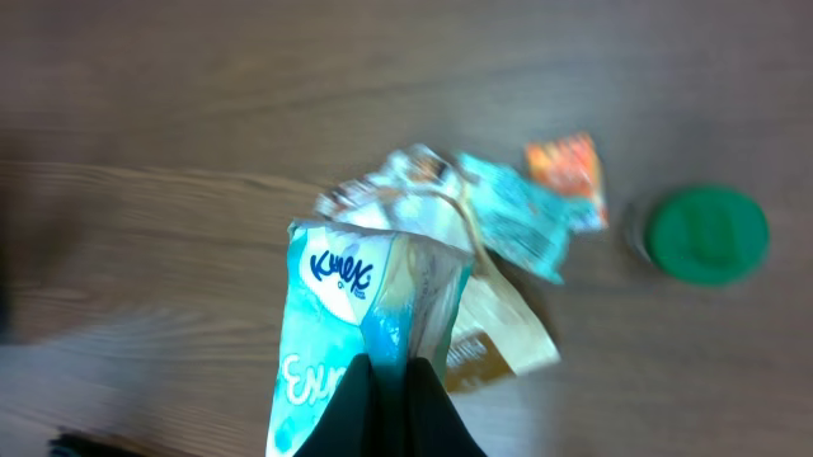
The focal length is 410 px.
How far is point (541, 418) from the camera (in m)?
0.38
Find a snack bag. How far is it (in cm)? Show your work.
Position in the image: (563, 160)
Endpoints: (559, 140), (578, 231)
Size in the image = sqrt((578 - 559)^2 + (231 - 140)^2) = 93 px
Actual size: about 7.5 cm
Distance = focal length * actual size / size in the image = 410 * 7.5 / 93 = 33.1 cm
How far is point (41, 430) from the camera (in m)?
0.57
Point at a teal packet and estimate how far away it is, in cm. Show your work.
Position in the image: (524, 213)
Endpoints: (496, 251), (527, 181)
Size in the image = sqrt((527 - 496)^2 + (251 - 181)^2) = 77 px
Actual size: about 6.1 cm
Distance = focal length * actual size / size in the image = 410 * 6.1 / 77 = 32.5 cm
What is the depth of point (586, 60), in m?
0.34
